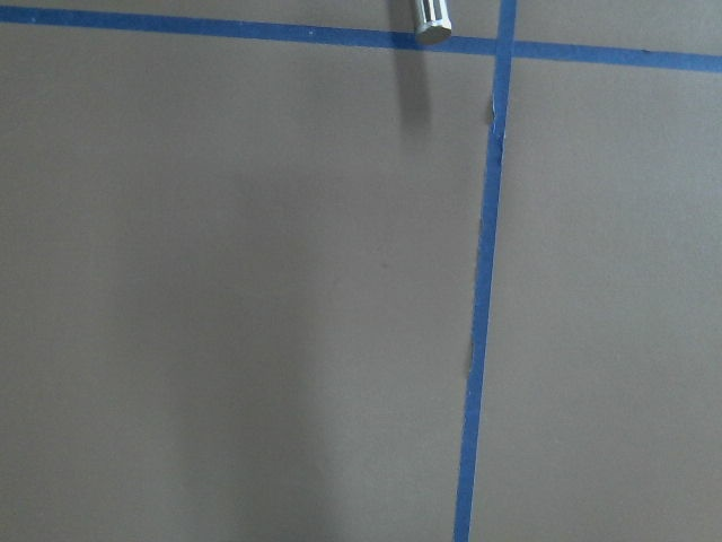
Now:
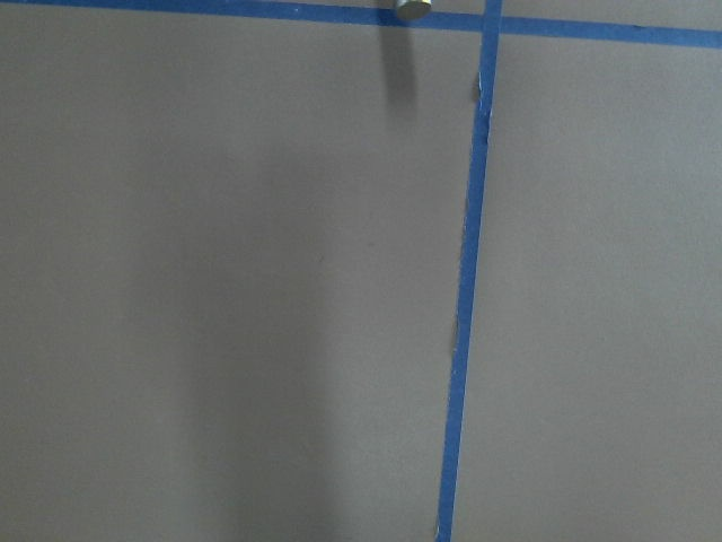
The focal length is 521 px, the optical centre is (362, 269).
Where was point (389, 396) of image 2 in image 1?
[405, 418]
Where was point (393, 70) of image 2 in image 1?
[407, 92]
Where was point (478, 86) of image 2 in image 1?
[492, 108]
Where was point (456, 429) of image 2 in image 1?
[471, 450]
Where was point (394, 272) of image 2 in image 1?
[409, 293]
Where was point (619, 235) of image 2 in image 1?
[631, 255]
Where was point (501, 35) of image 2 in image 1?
[514, 59]
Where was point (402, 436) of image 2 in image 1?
[417, 458]
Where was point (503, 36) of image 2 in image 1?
[516, 60]
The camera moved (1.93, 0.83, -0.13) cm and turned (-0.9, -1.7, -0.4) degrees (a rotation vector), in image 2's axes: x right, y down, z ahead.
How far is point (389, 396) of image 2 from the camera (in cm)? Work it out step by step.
In image 1: (405, 418)
Lens distortion: small
Without the rotation = (405, 418) rotated by (0.9, 1.7, 0.4) degrees = (419, 410)
Shift in x = 419 - 389 = 30 px
Pixels from centre = 419 - 362 = 57 px
Depth = (focal length * move right - pixels from centre * move ahead) / shift = (521 * 1.93 - 57 * (-0.13)) / 30 = (1005.53 - (-7.41)) / 30 = 1012.94 / 30 = 33.8 cm
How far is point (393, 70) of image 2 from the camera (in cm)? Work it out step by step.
In image 1: (407, 92)
Lens distortion: small
Without the rotation = (407, 92) rotated by (0.9, 1.7, 0.4) degrees = (424, 83)
Shift in x = 424 - 393 = 31 px
Pixels from centre = 424 - 362 = 62 px
Depth = (focal length * move right - pixels from centre * move ahead) / shift = (521 * 1.93 - 62 * (-0.13)) / 31 = (1005.53 - (-8.06)) / 31 = 1013.59 / 31 = 32.7 cm
